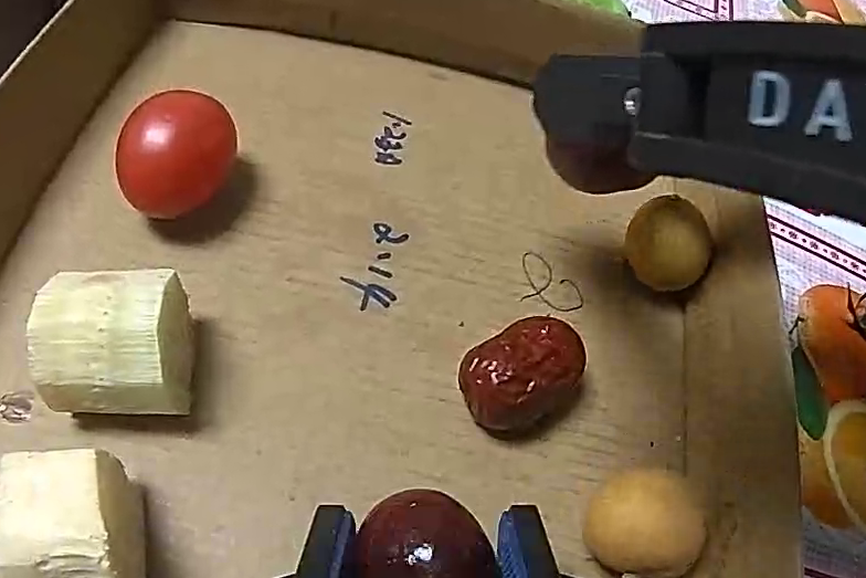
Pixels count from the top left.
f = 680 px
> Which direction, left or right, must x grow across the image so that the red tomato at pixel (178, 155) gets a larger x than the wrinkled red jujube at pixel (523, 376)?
left
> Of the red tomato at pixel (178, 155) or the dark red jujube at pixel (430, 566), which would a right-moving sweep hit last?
the dark red jujube
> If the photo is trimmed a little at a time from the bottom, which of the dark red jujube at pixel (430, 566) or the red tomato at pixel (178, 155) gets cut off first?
the dark red jujube
